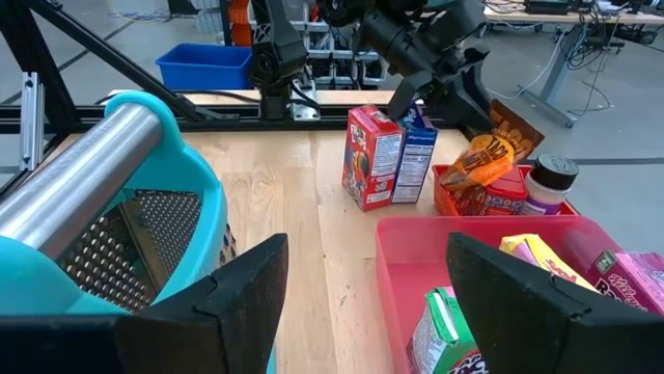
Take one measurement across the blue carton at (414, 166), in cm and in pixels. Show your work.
Real span ≈ 13.1 cm
Endpoints: (412, 202), (419, 106)
Span in the image = √((419 - 412)² + (202 - 106)²) = 96 px
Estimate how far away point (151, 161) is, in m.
0.184
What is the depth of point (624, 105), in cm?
293.9
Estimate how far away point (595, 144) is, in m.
2.376
